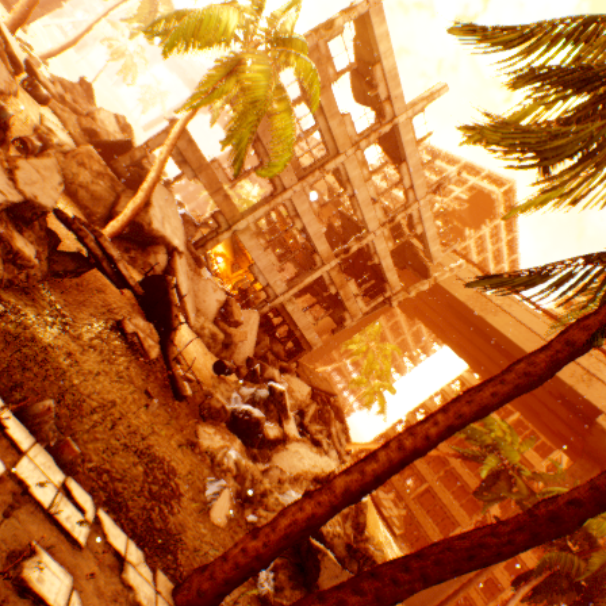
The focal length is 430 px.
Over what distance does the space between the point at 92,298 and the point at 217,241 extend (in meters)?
9.59

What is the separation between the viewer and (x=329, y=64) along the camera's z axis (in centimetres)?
1739

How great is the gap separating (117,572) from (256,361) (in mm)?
14947

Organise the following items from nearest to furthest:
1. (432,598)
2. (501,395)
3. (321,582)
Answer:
(501,395) < (321,582) < (432,598)

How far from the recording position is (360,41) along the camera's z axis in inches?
738

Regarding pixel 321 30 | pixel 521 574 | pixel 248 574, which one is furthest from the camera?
pixel 521 574

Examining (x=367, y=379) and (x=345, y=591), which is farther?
(x=367, y=379)

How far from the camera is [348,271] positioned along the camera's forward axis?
30974 mm

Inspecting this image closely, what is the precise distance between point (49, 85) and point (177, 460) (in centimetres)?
1651

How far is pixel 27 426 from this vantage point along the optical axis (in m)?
5.51

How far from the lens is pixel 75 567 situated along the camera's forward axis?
4.29 m

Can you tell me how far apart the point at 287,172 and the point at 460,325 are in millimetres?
25919

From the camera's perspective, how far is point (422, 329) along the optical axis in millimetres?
72708

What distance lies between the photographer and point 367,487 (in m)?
5.28

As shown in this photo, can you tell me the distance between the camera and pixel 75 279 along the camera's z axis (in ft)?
33.3

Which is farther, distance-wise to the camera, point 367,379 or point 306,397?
point 367,379

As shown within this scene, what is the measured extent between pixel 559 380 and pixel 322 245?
19.3m

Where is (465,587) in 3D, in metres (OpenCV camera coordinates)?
(11.02, 19.07, 29.10)

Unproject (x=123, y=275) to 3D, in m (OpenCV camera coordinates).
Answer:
(-4.18, -0.67, 10.28)

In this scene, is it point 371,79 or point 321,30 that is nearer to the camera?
point 321,30

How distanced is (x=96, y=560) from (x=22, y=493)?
43.3 inches

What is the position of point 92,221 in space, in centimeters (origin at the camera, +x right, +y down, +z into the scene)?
(-657, -260, 1378)

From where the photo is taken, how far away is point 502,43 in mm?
5986
